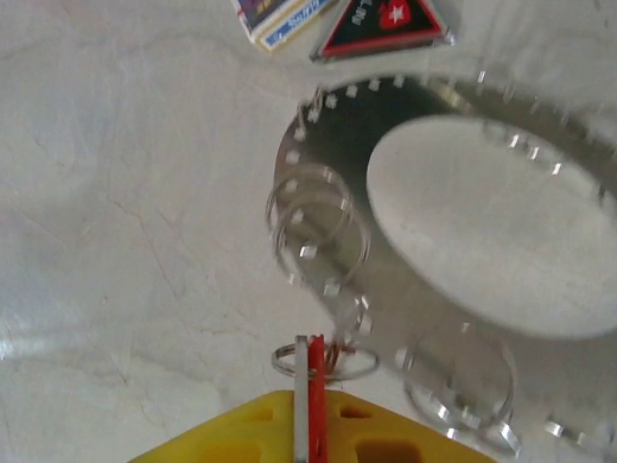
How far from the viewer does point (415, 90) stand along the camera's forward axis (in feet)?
0.709

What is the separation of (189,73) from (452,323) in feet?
0.690

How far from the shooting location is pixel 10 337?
34.9 cm

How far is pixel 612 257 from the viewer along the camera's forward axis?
0.174 meters

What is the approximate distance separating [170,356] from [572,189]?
0.732ft

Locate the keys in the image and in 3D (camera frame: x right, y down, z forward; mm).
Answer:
(311, 392), at (0, 26, 74)

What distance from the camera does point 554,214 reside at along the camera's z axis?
18.4 cm

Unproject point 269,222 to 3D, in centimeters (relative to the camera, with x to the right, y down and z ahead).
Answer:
(-2.0, -0.5, 24.7)

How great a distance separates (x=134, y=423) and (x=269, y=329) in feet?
0.380

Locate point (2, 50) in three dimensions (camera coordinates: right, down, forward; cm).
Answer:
(-26.1, -15.5, 39.3)

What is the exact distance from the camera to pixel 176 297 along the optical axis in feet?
0.895

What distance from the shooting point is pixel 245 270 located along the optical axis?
9.91 inches

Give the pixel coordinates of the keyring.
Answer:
[309, 170]

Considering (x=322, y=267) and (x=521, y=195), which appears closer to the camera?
(x=521, y=195)

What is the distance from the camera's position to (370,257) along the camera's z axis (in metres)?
0.217

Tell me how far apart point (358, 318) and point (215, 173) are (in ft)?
0.387

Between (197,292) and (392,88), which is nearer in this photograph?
(392,88)

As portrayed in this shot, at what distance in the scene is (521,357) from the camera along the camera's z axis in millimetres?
184

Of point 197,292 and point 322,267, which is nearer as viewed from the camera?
point 322,267
